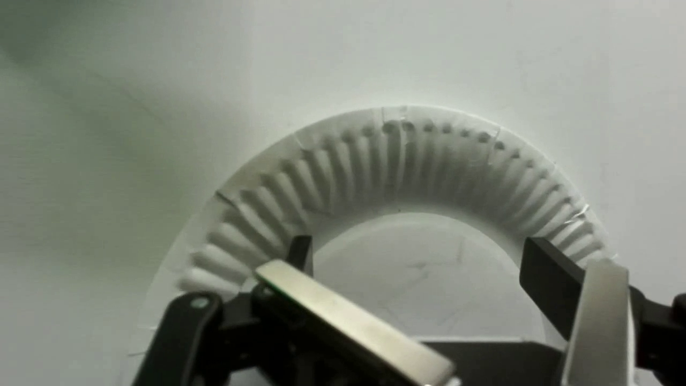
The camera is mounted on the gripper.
**Question:** How far is the white plate at column 429, row 171 located from point column 200, row 223 (millimetres)? Answer in a sentence.
**Answer:** The real-world distance between the white plate at column 429, row 171 and point column 200, row 223 is approximately 93 mm.

**Question:** Any idea how far point column 316, row 223 is from point column 587, row 64 (millimetres)? Answer in a sentence.
**Answer:** The Euclidean distance from point column 316, row 223 to point column 587, row 64 measures 166 mm.

**Question:** What is the true 3D distance from point column 628, row 217 to point column 288, row 311 (millimetres)? Answer in a sentence.
**Answer:** The distance of point column 628, row 217 from point column 288, row 311 is about 202 mm.

